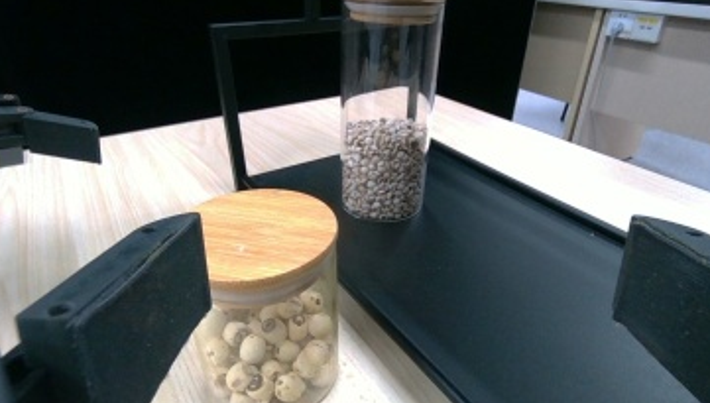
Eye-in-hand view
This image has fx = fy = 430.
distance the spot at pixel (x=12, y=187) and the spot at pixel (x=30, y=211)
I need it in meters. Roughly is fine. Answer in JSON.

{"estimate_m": 0.06}

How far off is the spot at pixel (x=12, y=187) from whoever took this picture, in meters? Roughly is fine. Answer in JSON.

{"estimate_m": 0.41}

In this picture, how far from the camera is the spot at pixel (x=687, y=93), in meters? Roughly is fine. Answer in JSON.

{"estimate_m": 1.42}

